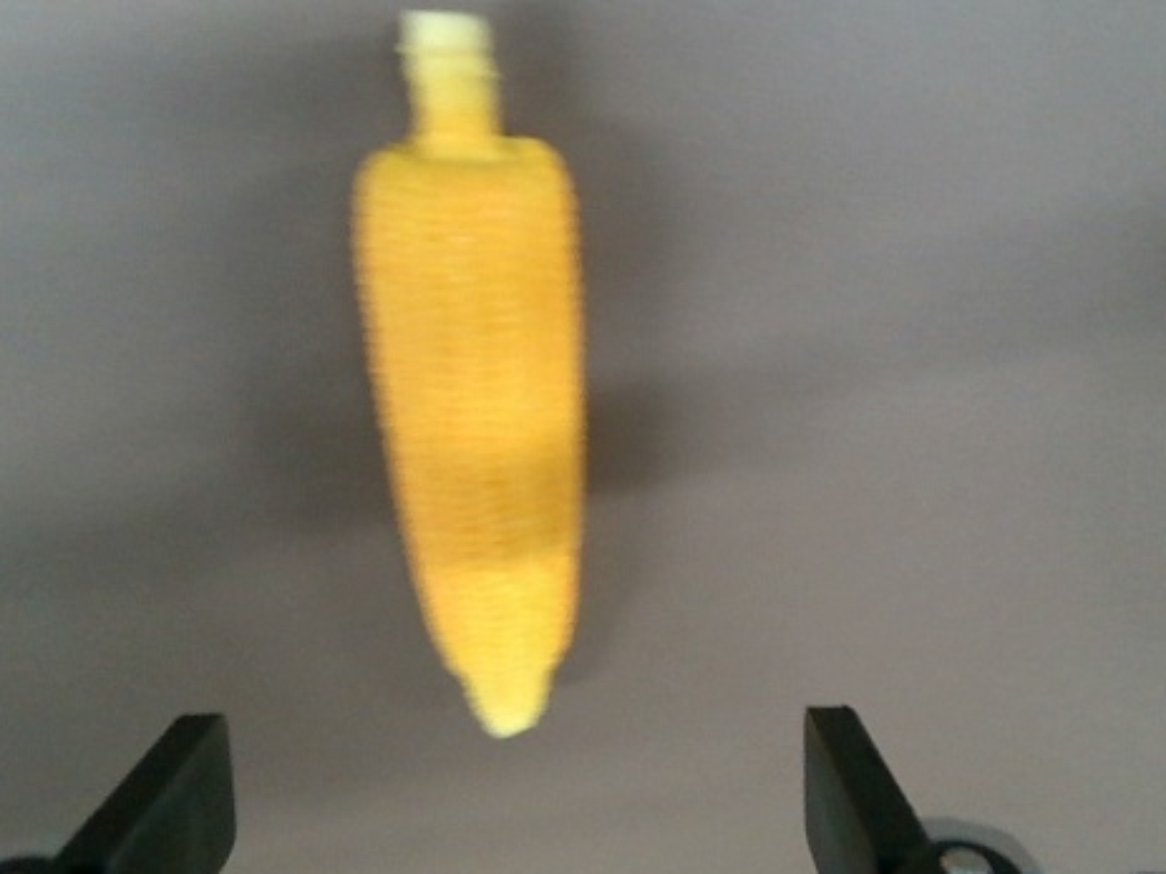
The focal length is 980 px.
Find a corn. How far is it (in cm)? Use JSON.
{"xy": [464, 210], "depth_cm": 22.7}
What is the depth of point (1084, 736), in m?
0.332
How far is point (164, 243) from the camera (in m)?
0.258
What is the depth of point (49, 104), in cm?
24.3
